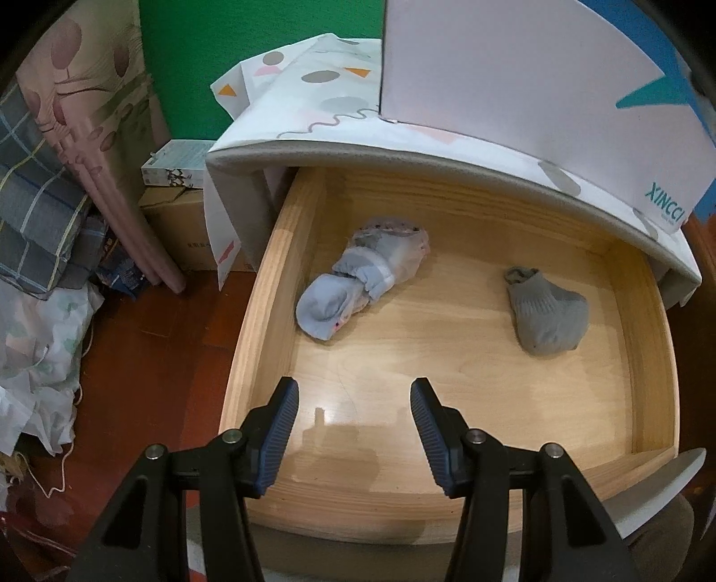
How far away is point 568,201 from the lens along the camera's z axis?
0.362ft

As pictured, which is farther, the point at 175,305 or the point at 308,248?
the point at 175,305

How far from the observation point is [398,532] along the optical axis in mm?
96

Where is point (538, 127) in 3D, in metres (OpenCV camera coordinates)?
(0.103, -0.101, 0.103)

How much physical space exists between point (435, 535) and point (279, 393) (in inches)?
3.99

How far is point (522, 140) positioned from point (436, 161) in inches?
2.51

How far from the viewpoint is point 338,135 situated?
116 mm

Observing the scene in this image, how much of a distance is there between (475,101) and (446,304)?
165 mm

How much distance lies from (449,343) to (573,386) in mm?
143

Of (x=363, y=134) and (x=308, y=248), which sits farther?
(x=308, y=248)

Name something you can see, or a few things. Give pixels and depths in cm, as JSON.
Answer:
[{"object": "patterned cloth", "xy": [322, 94], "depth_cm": 14.3}, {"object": "open wooden drawer", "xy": [251, 336], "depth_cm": 13.8}, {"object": "grey sock", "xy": [544, 314], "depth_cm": 19.4}]

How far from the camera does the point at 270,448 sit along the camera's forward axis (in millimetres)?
75

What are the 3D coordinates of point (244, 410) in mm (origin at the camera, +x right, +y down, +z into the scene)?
(-55, 51, 123)

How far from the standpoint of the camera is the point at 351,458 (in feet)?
0.578

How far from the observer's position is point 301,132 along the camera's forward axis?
0.117m

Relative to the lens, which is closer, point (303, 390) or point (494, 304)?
point (303, 390)

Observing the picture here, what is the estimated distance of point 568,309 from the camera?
0.190 metres

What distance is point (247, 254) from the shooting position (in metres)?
0.205
